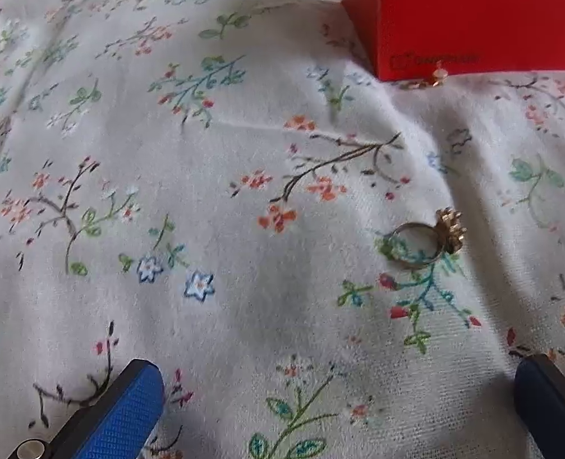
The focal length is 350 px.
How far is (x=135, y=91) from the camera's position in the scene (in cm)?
18.5

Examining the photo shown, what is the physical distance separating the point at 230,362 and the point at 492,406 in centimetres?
7.0

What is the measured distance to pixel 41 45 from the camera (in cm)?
29.4

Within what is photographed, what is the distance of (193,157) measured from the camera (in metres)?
0.151

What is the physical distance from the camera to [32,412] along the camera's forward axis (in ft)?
0.351

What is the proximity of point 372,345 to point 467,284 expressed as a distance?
34 mm

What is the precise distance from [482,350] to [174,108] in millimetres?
150

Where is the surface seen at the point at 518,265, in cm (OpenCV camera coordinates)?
(7.2, 1.1, 11.1)

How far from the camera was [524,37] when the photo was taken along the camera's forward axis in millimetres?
149

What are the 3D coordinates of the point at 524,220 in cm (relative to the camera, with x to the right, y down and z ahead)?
(8.0, -0.3, 12.0)

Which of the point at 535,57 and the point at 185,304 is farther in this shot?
the point at 535,57

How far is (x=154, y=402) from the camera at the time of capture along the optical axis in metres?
0.099

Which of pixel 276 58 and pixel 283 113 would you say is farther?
pixel 276 58

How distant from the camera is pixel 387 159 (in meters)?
0.138

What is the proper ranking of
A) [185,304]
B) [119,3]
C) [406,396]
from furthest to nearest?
1. [119,3]
2. [185,304]
3. [406,396]

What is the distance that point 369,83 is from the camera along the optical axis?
0.524 feet

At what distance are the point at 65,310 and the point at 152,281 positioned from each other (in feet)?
0.113
